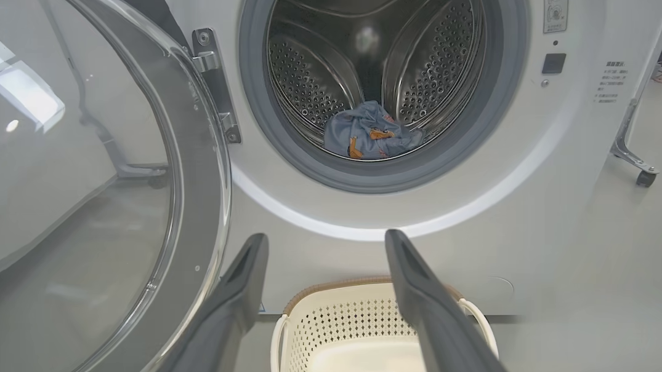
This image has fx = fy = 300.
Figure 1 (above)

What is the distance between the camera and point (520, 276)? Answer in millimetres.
About 531 mm from the camera.
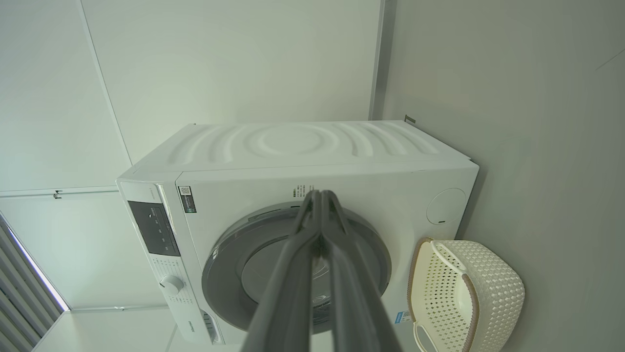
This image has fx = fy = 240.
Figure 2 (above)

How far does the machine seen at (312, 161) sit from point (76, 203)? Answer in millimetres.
It comes to 1402 mm.
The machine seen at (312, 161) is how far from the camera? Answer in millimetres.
Close to 579 mm.
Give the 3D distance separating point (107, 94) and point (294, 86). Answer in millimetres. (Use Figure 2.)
About 829 mm apart.
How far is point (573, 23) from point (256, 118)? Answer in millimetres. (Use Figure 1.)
Around 379 mm.
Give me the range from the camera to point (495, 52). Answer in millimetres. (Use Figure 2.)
521 mm from the camera.
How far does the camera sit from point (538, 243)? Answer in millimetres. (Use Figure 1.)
Approximately 483 mm.
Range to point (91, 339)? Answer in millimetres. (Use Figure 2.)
I'd say 1285 mm.
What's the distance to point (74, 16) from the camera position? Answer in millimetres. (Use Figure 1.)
Roughly 210 mm from the viewpoint.
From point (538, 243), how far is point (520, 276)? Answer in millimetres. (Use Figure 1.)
They're about 85 mm apart.
